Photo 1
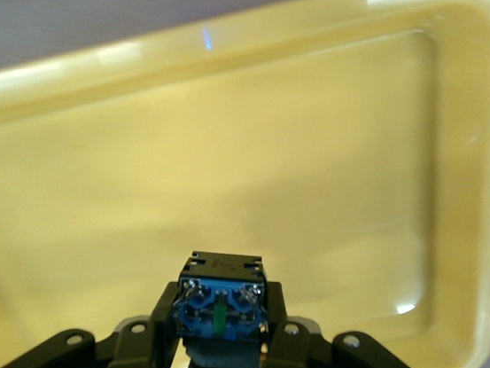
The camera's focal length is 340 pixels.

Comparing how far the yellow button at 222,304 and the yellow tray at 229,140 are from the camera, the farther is the yellow tray.
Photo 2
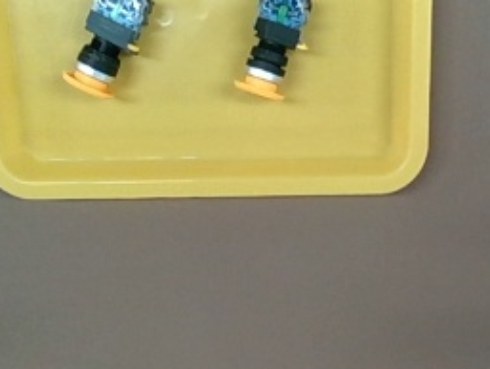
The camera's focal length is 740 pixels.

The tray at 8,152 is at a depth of 22.9 in.
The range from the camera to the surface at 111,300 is 24.4 in.
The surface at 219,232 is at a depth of 23.6 in.
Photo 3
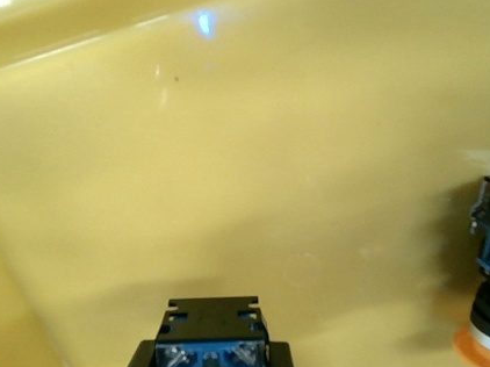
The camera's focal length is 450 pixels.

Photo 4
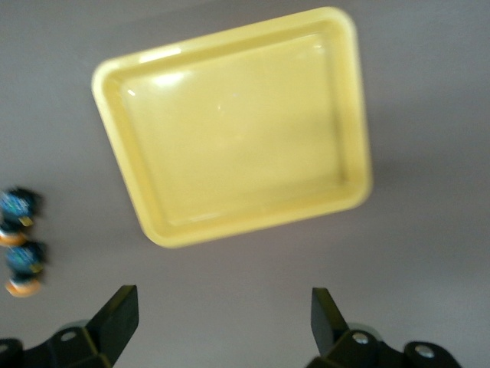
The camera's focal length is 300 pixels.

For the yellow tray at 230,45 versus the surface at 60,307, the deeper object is the surface at 60,307.
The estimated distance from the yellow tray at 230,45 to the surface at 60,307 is 19.9 in.
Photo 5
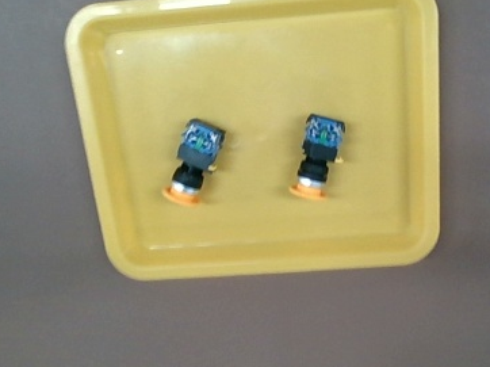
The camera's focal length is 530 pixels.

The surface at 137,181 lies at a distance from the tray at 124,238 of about 2.4 in.
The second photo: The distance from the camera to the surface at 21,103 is 23.5 in.
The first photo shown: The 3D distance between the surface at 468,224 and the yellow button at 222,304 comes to 6.0 in.
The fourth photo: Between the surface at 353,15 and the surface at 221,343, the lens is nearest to the surface at 353,15.
